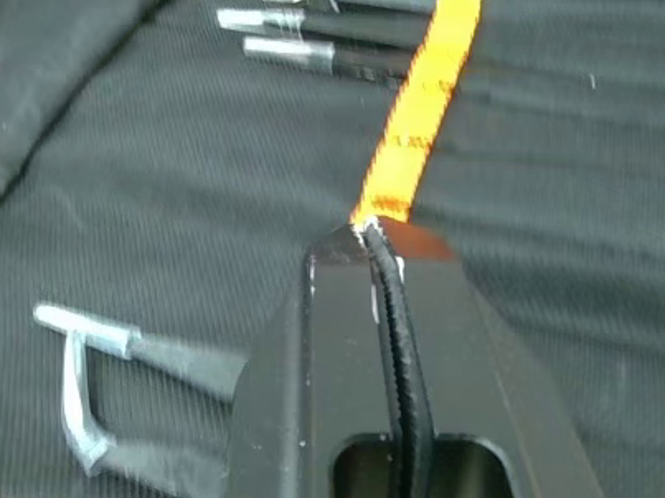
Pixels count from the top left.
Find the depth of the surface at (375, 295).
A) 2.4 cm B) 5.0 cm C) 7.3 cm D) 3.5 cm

C)

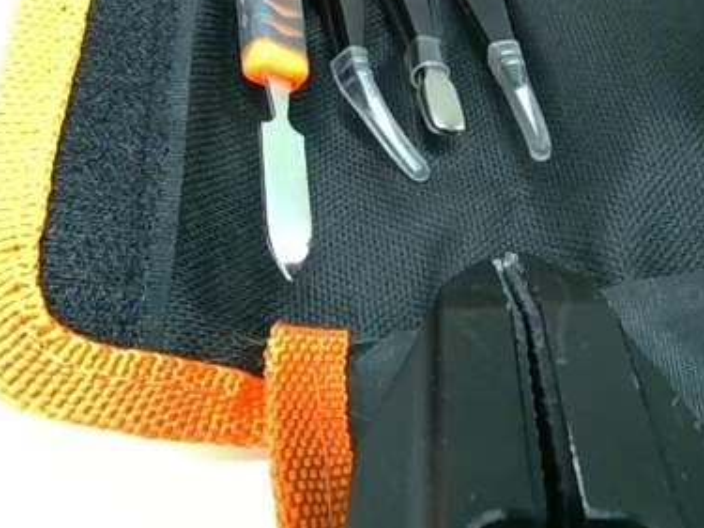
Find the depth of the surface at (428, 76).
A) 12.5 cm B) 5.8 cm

A)

